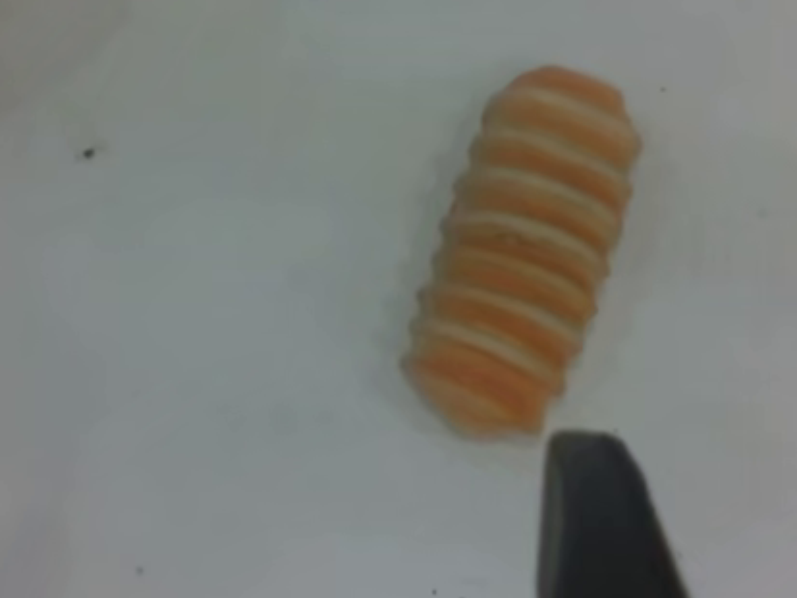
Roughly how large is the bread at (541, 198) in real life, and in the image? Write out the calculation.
Physical size ~ 14.7 cm
Edge pixels: (464, 430), (583, 73)
Size in the image = sqrt((583 - 464)**2 + (430 - 73)**2) = 376 px
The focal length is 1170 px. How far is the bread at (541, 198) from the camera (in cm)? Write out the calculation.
Depth = focal length * physical size / size in the image = 1170 * 14.7 / 376 = 45.7 cm
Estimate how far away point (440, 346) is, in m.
0.412
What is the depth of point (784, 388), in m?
0.434
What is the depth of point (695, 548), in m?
0.414
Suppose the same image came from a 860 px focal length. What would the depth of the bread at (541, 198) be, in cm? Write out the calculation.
Depth = focal length * physical size / size in the image = 860 * 14.7 / 376 = 33.6 cm
